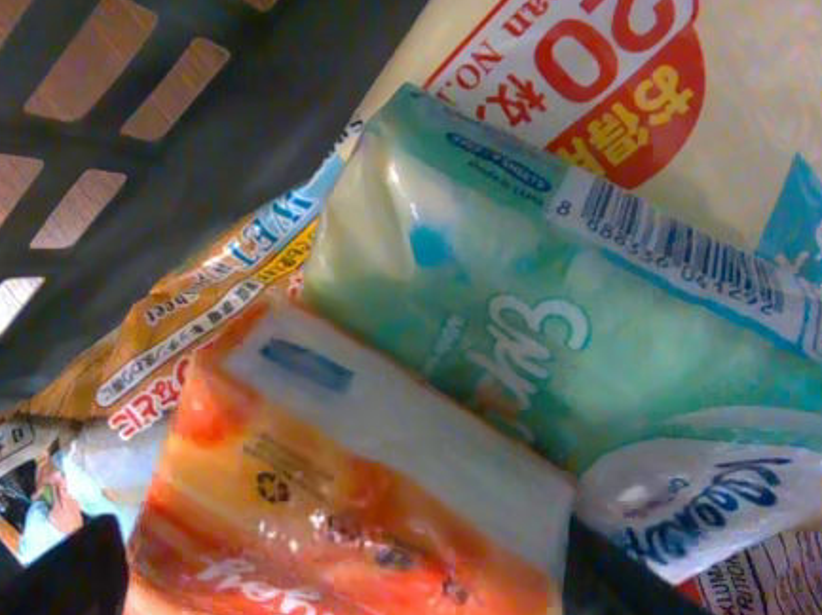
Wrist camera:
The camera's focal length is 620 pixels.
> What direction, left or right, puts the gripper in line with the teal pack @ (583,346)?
right
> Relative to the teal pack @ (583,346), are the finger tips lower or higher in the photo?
lower
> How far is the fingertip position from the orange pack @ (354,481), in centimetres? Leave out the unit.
2.6
